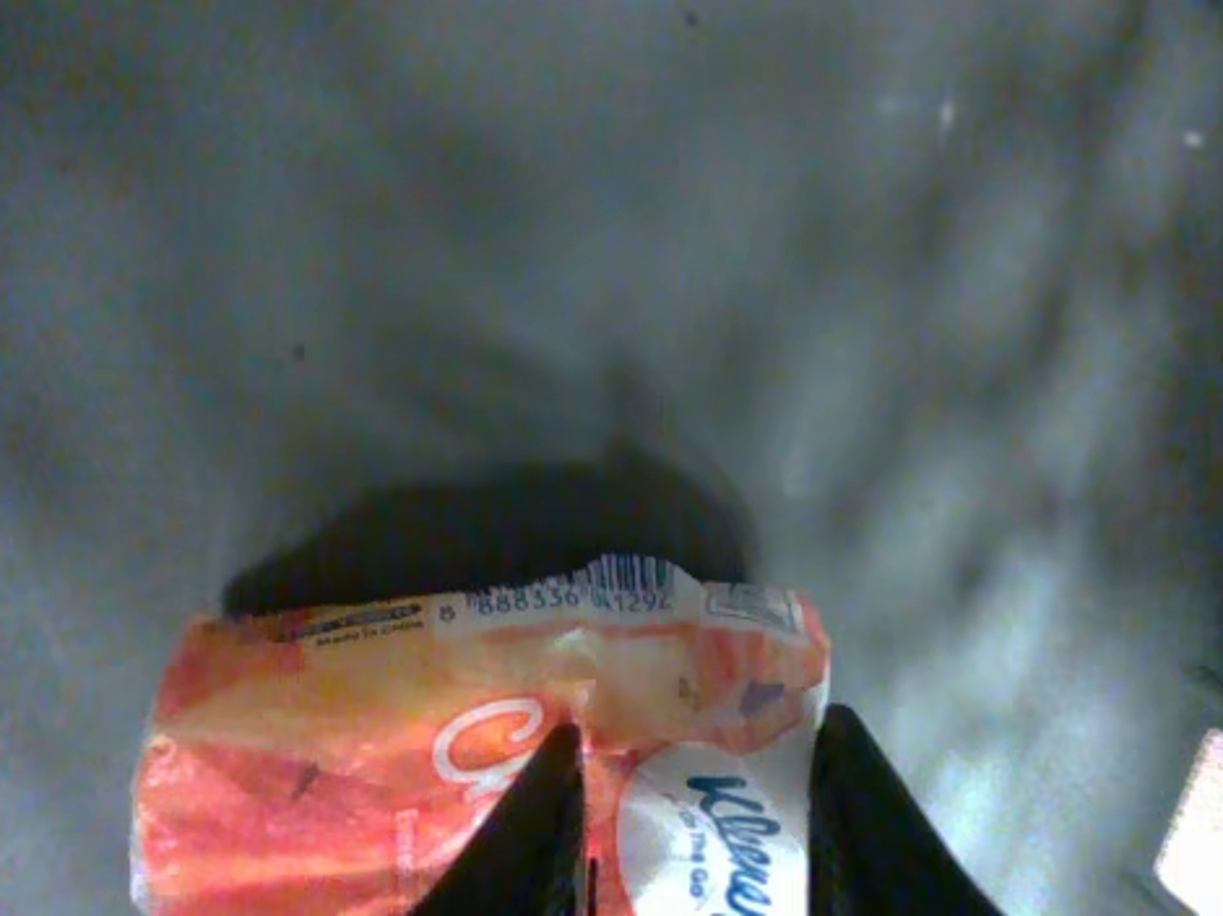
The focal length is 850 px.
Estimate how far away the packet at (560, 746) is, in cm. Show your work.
Actual size ≈ 6.7 cm
Opposite edges: (144, 746), (813, 746)
Apparent size = 813 - 144 = 669 px
Distance from the camera = focal length * actual size / apparent size = 850 * 6.7 / 669 = 8.5 cm
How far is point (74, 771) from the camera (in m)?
0.100
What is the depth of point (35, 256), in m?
0.084
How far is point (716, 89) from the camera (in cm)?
9.6
